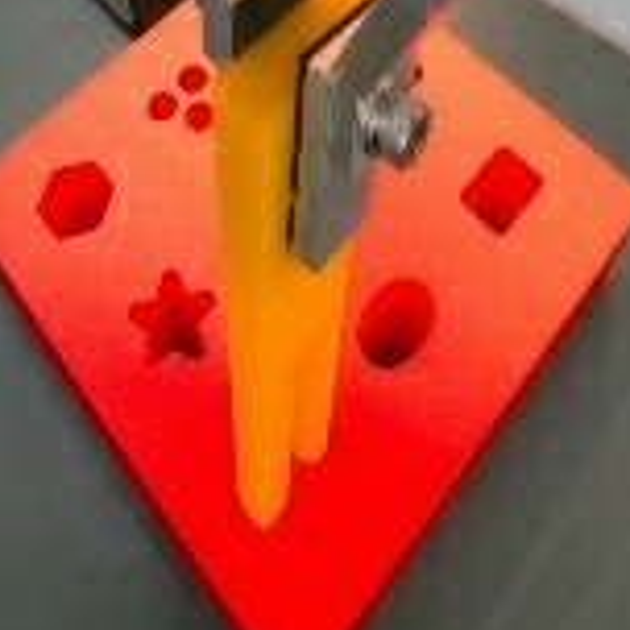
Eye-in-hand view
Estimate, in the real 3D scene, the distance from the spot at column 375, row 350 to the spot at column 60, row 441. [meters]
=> approx. 0.153 meters
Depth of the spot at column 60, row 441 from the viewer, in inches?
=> approx. 11.7 inches
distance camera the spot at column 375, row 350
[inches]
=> approx. 12.2 inches
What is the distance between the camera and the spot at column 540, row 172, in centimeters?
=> approx. 31.1 centimeters
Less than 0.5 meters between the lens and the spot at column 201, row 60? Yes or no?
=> yes
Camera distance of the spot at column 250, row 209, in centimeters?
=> approx. 13.2 centimeters
